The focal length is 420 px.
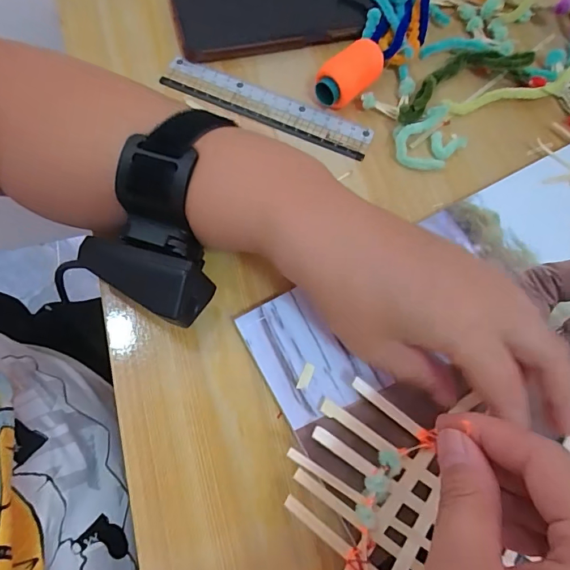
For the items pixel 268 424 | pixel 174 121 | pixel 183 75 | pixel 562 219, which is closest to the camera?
pixel 174 121

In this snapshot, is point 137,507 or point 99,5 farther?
point 99,5

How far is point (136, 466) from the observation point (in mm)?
220

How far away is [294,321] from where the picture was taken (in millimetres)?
241

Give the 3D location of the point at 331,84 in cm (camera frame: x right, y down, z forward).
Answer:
(3.1, -13.7, 28.6)

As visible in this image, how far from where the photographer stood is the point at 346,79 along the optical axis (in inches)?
11.28

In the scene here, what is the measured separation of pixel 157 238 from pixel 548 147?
10.94 inches

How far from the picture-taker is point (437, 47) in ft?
1.070

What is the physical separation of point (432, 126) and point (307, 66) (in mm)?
118

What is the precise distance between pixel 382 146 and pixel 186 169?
0.531ft

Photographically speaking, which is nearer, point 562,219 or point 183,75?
point 562,219

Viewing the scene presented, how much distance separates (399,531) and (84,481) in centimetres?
17.9

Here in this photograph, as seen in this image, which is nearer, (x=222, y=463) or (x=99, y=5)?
(x=222, y=463)

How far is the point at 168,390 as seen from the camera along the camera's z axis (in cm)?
23.4

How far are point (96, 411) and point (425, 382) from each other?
0.220m

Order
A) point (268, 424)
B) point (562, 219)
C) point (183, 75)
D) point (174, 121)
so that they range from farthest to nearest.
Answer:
1. point (183, 75)
2. point (562, 219)
3. point (268, 424)
4. point (174, 121)

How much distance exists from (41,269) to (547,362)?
0.634m

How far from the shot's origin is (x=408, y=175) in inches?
11.50

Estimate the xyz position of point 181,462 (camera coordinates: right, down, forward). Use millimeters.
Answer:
(-55, 94, 223)

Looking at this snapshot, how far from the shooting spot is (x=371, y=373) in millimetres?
236

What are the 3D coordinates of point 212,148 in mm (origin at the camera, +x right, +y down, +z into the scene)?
(-35, -65, 200)

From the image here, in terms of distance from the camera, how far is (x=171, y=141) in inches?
7.89

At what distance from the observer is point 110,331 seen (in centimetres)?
23.9
